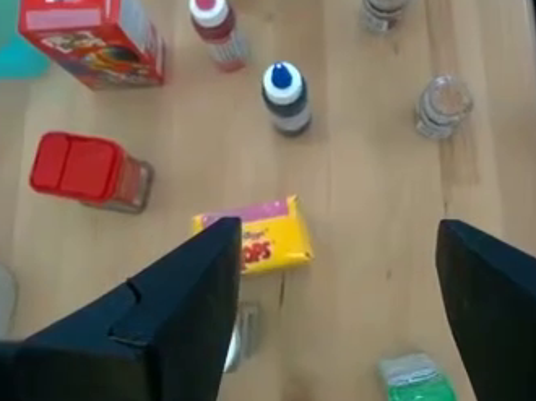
The hand-frame displacement from the fingertips to the green box at pixel (424, 396) is 6.7 centimeters to the right, 17.8 centimeters down and 13.6 centimeters forward.
